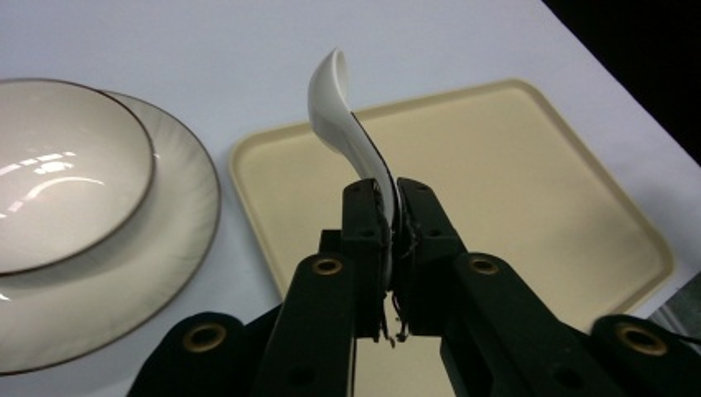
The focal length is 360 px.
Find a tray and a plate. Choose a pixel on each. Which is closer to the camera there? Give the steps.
Tray: pixel (480, 141), depth ≈ 37.2 cm
Plate: pixel (73, 303), depth ≈ 19.9 cm
Depths: 19.9 < 37.2
Answer: plate
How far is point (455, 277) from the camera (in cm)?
7.1
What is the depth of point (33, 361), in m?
0.171
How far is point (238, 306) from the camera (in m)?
0.233
